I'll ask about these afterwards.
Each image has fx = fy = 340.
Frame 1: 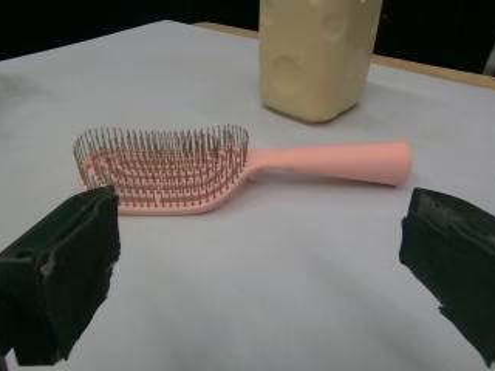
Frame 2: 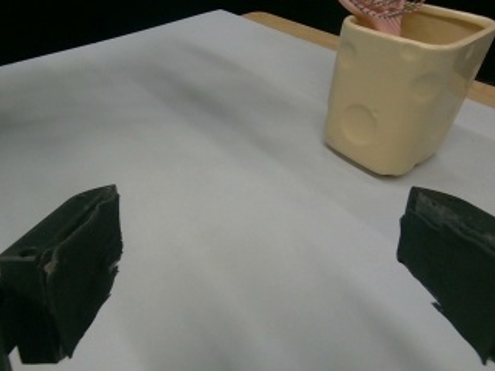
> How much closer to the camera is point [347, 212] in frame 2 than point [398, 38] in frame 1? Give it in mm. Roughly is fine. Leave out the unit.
1371
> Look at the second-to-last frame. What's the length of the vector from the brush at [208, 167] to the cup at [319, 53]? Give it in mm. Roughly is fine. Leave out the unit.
125
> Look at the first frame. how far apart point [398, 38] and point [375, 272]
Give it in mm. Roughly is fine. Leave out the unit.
1747
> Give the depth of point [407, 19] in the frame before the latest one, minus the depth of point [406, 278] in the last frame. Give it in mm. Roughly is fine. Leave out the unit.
1350
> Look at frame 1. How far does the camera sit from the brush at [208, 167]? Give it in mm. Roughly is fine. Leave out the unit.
236
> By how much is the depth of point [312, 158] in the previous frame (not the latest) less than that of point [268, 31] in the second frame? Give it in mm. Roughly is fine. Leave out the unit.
310
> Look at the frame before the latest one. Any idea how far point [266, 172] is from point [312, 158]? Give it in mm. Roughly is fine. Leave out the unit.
39
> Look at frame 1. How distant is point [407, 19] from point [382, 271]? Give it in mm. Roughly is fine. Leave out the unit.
1727
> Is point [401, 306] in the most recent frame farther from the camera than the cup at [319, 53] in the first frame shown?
No
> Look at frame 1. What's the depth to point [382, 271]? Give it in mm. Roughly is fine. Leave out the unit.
182
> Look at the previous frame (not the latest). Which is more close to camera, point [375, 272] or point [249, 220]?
point [375, 272]
